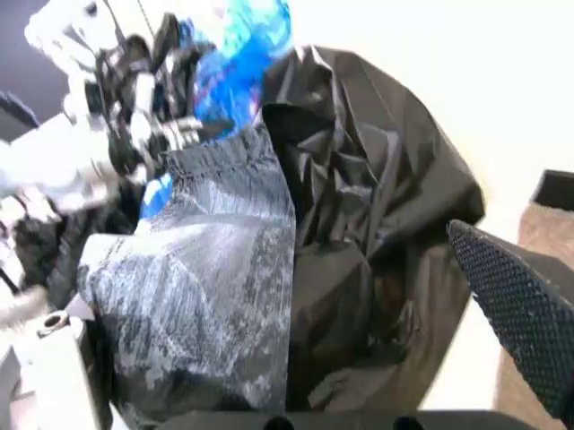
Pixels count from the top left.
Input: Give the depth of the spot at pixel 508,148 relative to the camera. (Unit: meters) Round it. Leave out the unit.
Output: 0.52
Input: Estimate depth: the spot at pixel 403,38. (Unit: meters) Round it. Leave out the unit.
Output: 0.58
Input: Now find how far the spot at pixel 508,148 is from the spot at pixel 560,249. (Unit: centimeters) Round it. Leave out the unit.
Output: 15
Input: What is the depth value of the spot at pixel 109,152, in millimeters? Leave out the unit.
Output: 473
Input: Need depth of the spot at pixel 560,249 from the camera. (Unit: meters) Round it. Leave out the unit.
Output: 0.44
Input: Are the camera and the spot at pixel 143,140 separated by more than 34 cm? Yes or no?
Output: Yes.
